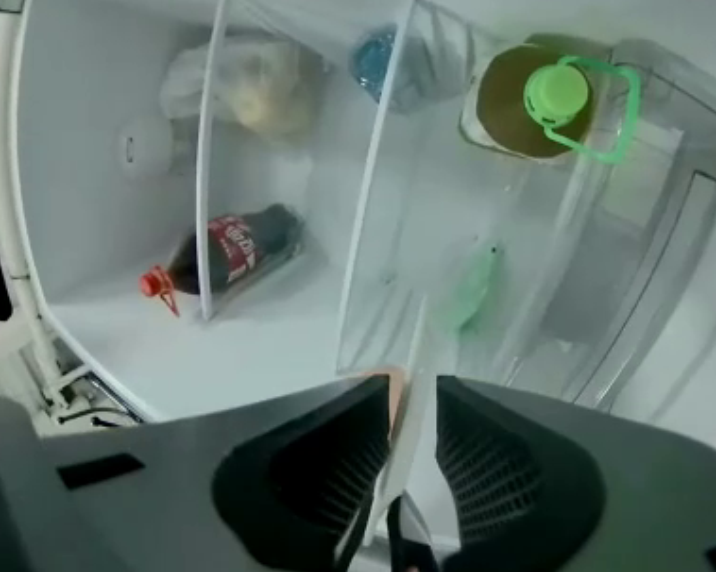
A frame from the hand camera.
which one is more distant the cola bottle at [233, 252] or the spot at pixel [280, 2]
The cola bottle at [233, 252].
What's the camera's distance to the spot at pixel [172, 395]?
Approx. 0.291 meters.
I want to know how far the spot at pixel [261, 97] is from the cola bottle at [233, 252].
Approx. 0.224 meters.
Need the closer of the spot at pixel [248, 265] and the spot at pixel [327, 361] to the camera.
The spot at pixel [327, 361].
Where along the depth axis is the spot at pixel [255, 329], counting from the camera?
Approx. 0.406 meters.
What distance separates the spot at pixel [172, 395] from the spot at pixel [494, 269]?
Approx. 0.427 meters.
